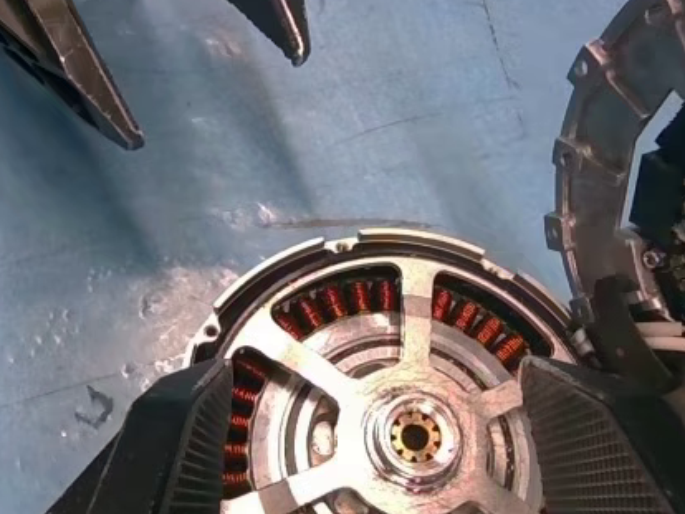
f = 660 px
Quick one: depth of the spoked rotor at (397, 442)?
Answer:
132 mm
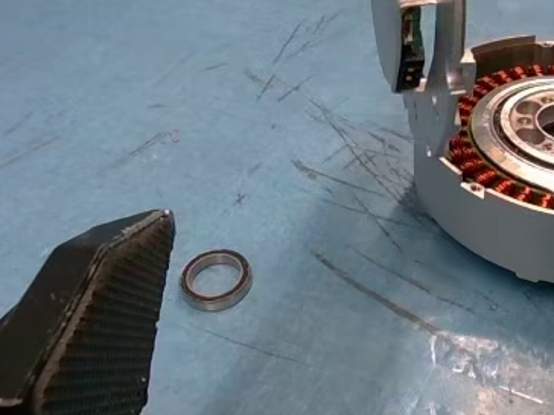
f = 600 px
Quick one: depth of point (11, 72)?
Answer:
281 mm
